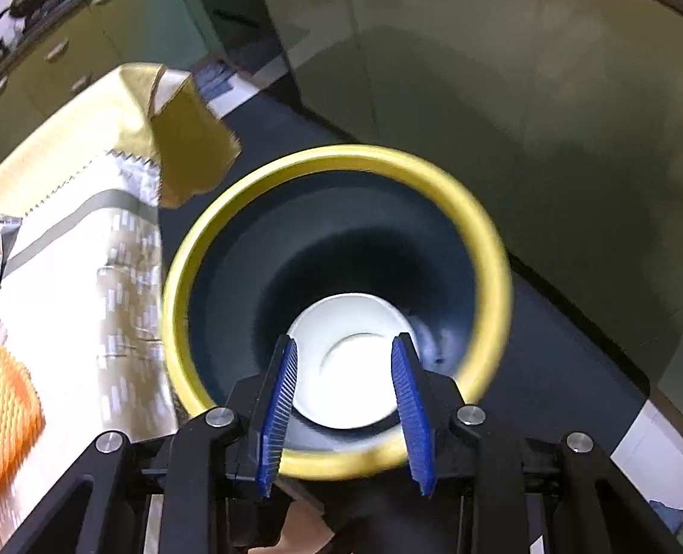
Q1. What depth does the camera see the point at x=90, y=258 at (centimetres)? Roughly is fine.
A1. 26 centimetres

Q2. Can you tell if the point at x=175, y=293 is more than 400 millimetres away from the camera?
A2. no

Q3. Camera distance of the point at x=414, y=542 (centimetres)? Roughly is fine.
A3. 70 centimetres

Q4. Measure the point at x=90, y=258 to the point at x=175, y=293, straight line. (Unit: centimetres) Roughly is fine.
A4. 8 centimetres

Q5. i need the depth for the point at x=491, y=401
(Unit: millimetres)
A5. 828 millimetres

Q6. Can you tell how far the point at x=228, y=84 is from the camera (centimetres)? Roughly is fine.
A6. 157 centimetres

